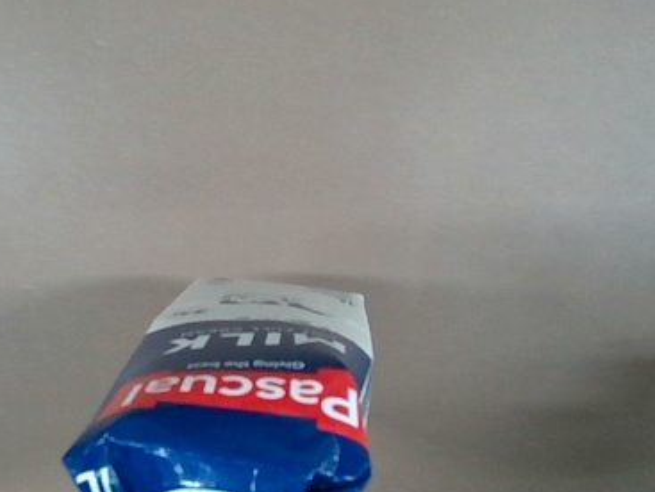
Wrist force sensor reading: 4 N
Input: Could you estimate how far the carton at (254, 384) is from the camera? Tell me briefly.
Output: Looks like 6 in.
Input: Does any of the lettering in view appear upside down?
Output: Yes, it does.
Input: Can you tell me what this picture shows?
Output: A blue, red and white Pascual milk carton in front of a plain greyish-brown surface.
Input: How far back from the lens is the surface at (548, 371)? Tell me briefly.
Output: Somewhere near 16 in.
Input: I'd like the distance from the camera to the surface at (357, 232). Tell me briefly.
Output: It's roughly 15 in from the lens.
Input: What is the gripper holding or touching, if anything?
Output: Can't tell; no gripper is visible.
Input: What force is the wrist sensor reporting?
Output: 4 N
